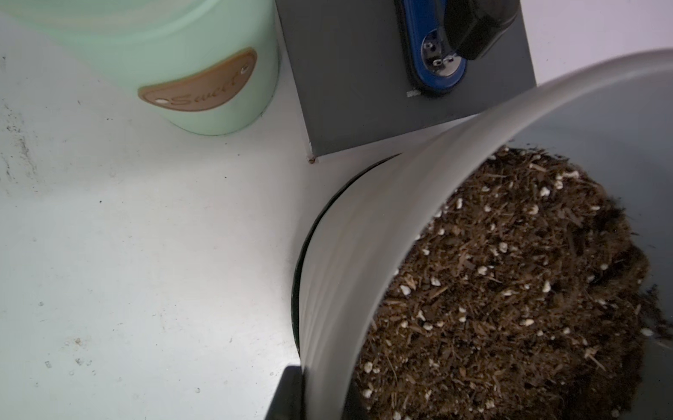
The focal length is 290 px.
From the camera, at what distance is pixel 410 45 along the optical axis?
0.195 meters

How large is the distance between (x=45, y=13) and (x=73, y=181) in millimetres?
181

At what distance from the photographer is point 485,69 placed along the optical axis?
212 mm

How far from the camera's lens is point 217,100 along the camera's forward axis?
5.88 inches

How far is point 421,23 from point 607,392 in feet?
0.727

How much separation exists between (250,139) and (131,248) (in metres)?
0.120

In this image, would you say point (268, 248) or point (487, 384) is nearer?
point (487, 384)

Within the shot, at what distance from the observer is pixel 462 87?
0.686 ft

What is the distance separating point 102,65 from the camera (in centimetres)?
10.4

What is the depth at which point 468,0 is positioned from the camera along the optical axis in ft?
0.492

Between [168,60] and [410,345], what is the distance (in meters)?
0.160

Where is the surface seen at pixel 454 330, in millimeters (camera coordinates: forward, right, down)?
(154, 61, 59)

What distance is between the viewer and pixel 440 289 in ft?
0.497

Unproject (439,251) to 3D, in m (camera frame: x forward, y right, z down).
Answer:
(0.147, 0.051, 0.019)

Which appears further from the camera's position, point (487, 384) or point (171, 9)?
point (487, 384)

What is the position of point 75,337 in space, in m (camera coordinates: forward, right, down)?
(0.206, -0.201, 0.092)

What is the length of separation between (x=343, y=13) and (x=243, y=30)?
0.100 m

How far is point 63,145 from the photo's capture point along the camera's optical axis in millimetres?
201

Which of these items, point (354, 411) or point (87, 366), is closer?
point (354, 411)

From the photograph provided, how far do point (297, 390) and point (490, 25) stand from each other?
173mm

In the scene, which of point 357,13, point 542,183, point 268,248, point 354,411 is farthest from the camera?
point 268,248

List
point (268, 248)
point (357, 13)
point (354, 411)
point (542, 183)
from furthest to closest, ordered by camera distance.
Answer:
point (268, 248)
point (357, 13)
point (542, 183)
point (354, 411)

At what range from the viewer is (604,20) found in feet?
0.893
